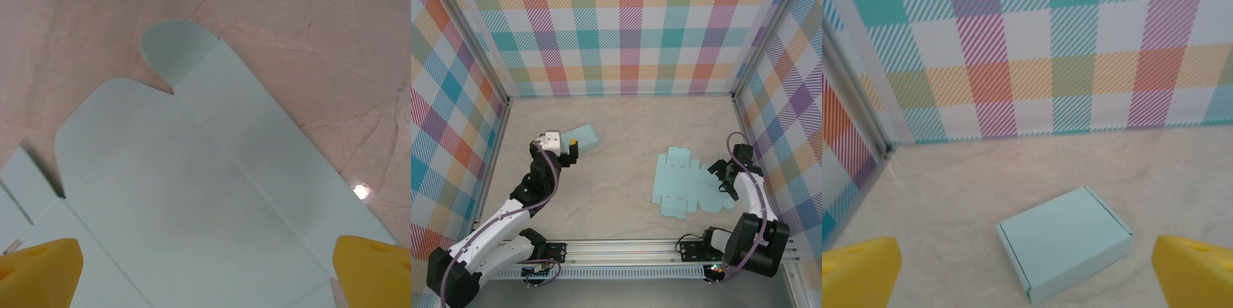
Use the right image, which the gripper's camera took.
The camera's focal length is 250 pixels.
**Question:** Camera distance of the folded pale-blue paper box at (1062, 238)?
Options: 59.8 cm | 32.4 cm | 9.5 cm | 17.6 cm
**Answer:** 32.4 cm

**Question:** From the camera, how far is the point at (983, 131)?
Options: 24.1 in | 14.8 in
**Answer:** 24.1 in

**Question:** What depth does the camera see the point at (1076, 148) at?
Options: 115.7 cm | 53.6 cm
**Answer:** 53.6 cm

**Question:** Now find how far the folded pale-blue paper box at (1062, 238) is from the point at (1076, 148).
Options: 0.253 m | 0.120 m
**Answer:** 0.253 m

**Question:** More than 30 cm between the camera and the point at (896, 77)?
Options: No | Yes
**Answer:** Yes

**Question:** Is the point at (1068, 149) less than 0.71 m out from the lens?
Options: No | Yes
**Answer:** Yes

